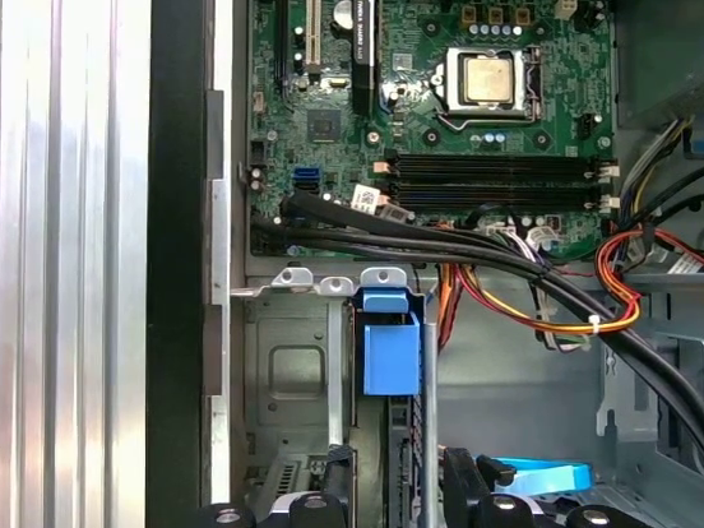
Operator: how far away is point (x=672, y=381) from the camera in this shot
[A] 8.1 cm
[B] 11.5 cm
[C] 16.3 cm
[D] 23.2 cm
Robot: D
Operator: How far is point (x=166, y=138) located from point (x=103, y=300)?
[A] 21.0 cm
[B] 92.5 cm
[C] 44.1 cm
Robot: A
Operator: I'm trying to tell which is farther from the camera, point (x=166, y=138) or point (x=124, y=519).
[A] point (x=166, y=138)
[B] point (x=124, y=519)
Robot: B
